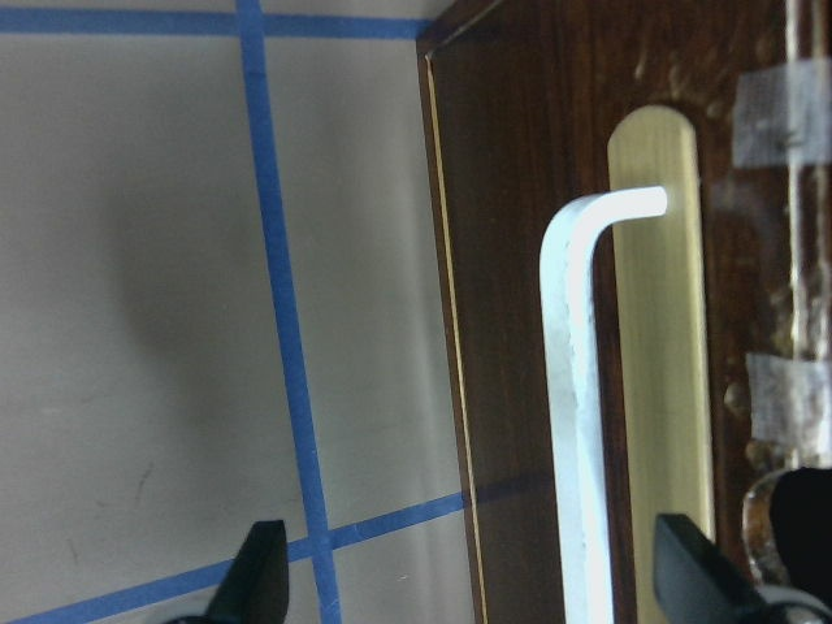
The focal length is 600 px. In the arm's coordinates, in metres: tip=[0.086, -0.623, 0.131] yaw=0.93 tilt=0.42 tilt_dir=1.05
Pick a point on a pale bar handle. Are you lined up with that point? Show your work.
Pale bar handle: at (571, 390)
Where the gripper would land: (329, 420)
Offset right in the image ≈ 0.020 m
Offset up in the image ≈ 0.039 m
Image right, in the arm's axes = (cos(yaw), sin(yaw)) = (cos(0.93), sin(0.93)) = (0.598, 0.802)
Image up, in the arm's axes = (-sin(yaw), cos(yaw)) = (-0.802, 0.598)
Move = offset right · image right + offset up · image up = 0.020 · (0.598, 0.802) + 0.039 · (-0.802, 0.598) = (-0.019, 0.039) m
New position = tip + move = (0.086, -0.623) + (-0.019, 0.039) = (0.067, -0.584) m
Distance to move = √((-0.019)² + 0.039²) = 0.043 m
Lined up (within 0.02 m)? 0.043 ≥ 0.02, so no
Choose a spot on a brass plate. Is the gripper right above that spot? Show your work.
Brass plate: at (663, 390)
Where the gripper would land: (329, 420)
Offset right in the image ≈ 0.049 m
Offset up in the image ≈ 0.036 m
Image right, in the arm's axes = (cos(yaw), sin(yaw)) = (cos(0.93), sin(0.93)) = (0.598, 0.802)
Image up, in the arm's axes = (-sin(yaw), cos(yaw)) = (-0.802, 0.598)
Move = offset right · image right + offset up · image up = 0.049 · (0.598, 0.802) + 0.036 · (-0.802, 0.598) = (0.000, 0.061) m
New position = tip + move = (0.086, -0.623) + (0.000, 0.061) = (0.086, -0.562) m
Distance to move = √(0.000² + 0.061²) = 0.061 m
Lined up (within 0.02 m)? 0.061 ≥ 0.02, so no
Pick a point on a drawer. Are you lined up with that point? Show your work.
Drawer: at (519, 390)
Where the gripper would land: (329, 420)
Offset right in the image ≈ 0.062 m
Offset up in the image ≈ 0.019 m
Image right, in the arm's axes = (cos(yaw), sin(yaw)) = (cos(0.93), sin(0.93)) = (0.598, 0.802)
Image up, in the arm's axes = (-sin(yaw), cos(yaw)) = (-0.802, 0.598)
Move = offset right · image right + offset up · image up = 0.062 · (0.598, 0.802) + 0.019 · (-0.802, 0.598) = (0.022, 0.061) m
New position = tip + move = (0.086, -0.623) + (0.022, 0.061) = (0.108, -0.562) m
Distance to move = √(0.022² + 0.061²) = 0.065 m
Lined up (within 0.02 m)? 0.065 ≥ 0.02, so no
